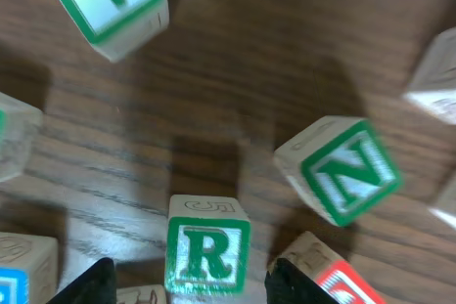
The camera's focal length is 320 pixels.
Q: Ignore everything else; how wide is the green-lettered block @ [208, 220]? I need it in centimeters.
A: About 2.9 cm.
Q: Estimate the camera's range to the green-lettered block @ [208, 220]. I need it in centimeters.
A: About 11.4 cm.
